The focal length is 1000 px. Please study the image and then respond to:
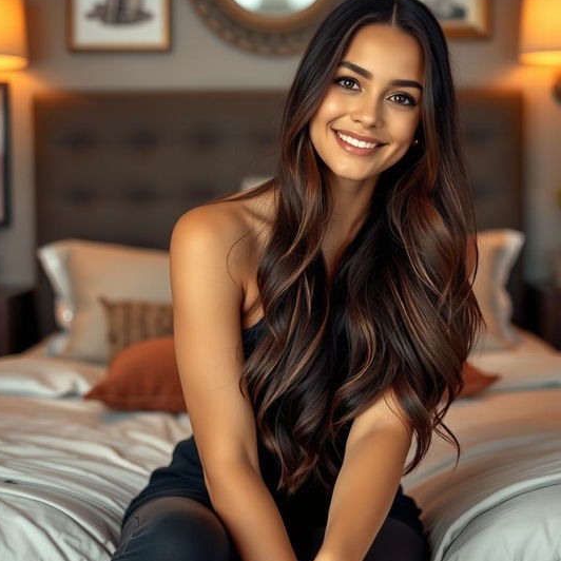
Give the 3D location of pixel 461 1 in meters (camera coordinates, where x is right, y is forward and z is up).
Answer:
(0.72, 3.96, 1.11)

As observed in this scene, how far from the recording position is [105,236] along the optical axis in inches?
154

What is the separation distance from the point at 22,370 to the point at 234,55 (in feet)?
5.62

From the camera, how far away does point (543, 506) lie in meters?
1.65

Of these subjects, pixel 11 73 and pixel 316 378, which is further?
pixel 11 73

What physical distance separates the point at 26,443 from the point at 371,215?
3.11 ft

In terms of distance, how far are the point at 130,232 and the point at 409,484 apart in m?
2.08

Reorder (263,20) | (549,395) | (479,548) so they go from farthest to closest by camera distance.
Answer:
(263,20) → (549,395) → (479,548)

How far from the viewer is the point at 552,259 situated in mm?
4089

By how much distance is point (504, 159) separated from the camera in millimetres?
3920

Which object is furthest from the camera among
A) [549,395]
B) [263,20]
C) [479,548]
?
[263,20]

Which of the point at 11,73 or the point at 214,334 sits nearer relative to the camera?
the point at 214,334

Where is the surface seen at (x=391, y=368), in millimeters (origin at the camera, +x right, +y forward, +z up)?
(193, 1735, -153)

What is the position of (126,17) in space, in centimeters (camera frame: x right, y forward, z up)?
(-61, 395, 104)

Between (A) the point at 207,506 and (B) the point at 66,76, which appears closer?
(A) the point at 207,506

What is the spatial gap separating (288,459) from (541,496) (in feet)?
1.41

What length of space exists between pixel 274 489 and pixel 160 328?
1.46 meters

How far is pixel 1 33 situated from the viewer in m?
3.72

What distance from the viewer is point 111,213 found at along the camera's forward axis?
392 cm

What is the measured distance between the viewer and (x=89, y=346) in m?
3.26

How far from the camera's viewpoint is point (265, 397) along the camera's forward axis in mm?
1684

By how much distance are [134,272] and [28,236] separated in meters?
0.79

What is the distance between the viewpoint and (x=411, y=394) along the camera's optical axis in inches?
67.8
